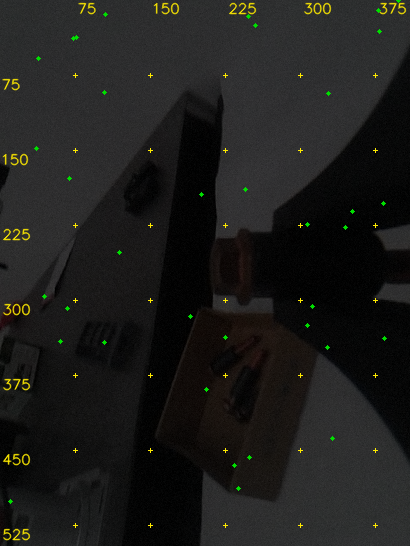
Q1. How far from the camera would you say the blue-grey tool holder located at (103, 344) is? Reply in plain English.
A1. The camera is 24.1 inches from the blue-grey tool holder located at (103, 344).

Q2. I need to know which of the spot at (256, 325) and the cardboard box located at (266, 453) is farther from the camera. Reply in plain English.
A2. Farther: the spot at (256, 325)

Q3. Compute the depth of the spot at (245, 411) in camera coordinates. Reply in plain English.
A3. Its depth is about 16.4 inches.

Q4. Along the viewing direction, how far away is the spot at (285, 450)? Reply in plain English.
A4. Roughly 14.6 inches from the viewpoint.

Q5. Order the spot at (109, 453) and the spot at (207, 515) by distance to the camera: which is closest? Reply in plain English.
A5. It's the spot at (207, 515).

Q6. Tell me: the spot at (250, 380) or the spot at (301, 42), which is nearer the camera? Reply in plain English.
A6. Closer: the spot at (250, 380)

